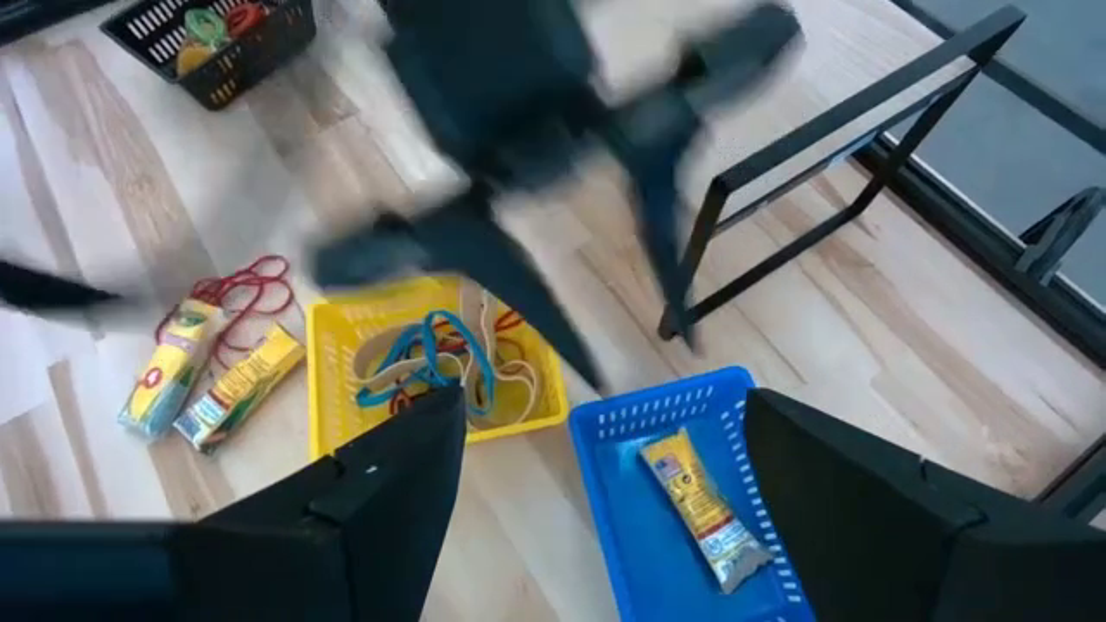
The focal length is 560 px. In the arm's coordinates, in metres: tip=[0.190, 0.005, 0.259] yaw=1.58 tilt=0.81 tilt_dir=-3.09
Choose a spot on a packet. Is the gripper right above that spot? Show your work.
Packet: at (735, 553)
Going straight down, the gripper lands at: (589, 532)
Error right in the picture ≈ 0.084 m
Error up in the picture ≈ -0.014 m
Picture right, in the arm's axes = (cos(yaw), sin(yaw)) = (cos(1.58), sin(1.58)) = (-0.009, 1.000)
Picture up, in the arm's axes = (-sin(yaw), cos(yaw)) = (-1.000, -0.009)
Move = error right * picture right + error up * picture up = 0.084 * (-0.009, 1.000) + (-0.014) * (-1.000, -0.009) = (0.013, 0.084) m
Goal = tip + move = (0.190, 0.005) + (0.013, 0.084) = (0.203, 0.089) m
Distance to move = sqrt(0.013^2 + 0.084^2) = 0.085 m
Lined up (within 0.02 m)? 0.085 >= 0.02, so no
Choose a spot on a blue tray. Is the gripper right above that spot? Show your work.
Blue tray: at (662, 579)
Going straight down, the gripper lands at: (589, 532)
Error right in the picture ≈ 0.044 m
Error up in the picture ≈ -0.027 m
Picture right, in the arm's axes = (cos(yaw), sin(yaw)) = (cos(1.58), sin(1.58)) = (-0.009, 1.000)
Picture up, in the arm's axes = (-sin(yaw), cos(yaw)) = (-1.000, -0.009)
Move = error right * picture right + error up * picture up = 0.044 * (-0.009, 1.000) + (-0.027) * (-1.000, -0.009) = (0.027, 0.044) m
Goal = tip + move = (0.190, 0.005) + (0.027, 0.044) = (0.217, 0.049) m
Distance to move = sqrt(0.027^2 + 0.044^2) = 0.052 m
Lined up (within 0.02 m)? 0.052 >= 0.02, so no
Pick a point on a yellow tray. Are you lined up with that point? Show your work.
Yellow tray: at (348, 318)
Going straight down, the gripper lands at: (589, 532)
Error right in the picture ≈ -0.162 m
Error up in the picture ≈ 0.134 m
Picture right, in the arm's axes = (cos(yaw), sin(yaw)) = (cos(1.58), sin(1.58)) = (-0.009, 1.000)
Picture up, in the arm's axes = (-sin(yaw), cos(yaw)) = (-1.000, -0.009)
Move = error right * picture right + error up * picture up = -0.162 * (-0.009, 1.000) + 0.134 * (-1.000, -0.009) = (-0.133, -0.163) m
Goal = tip + move = (0.190, 0.005) + (-0.133, -0.163) = (0.057, -0.158) m
Distance to move = sqrt((-0.133)^2 + (-0.163)^2) = 0.210 m
Lined up (within 0.02 m)? 0.210 >= 0.02, so no
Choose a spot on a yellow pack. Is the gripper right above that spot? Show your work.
Yellow pack: at (232, 398)
Going straight down, the gripper lands at: (589, 532)
Error right in the picture ≈ -0.239 m
Error up in the picture ≈ 0.083 m
Picture right, in the arm's axes = (cos(yaw), sin(yaw)) = (cos(1.58), sin(1.58)) = (-0.009, 1.000)
Picture up, in the arm's axes = (-sin(yaw), cos(yaw)) = (-1.000, -0.009)
Move = error right * picture right + error up * picture up = -0.239 * (-0.009, 1.000) + 0.083 * (-1.000, -0.009) = (-0.081, -0.240) m
Goal = tip + move = (0.190, 0.005) + (-0.081, -0.240) = (0.109, -0.235) m
Distance to move = sqrt((-0.081)^2 + (-0.240)^2) = 0.253 m
Lined up (within 0.02 m)? 0.253 >= 0.02, so no
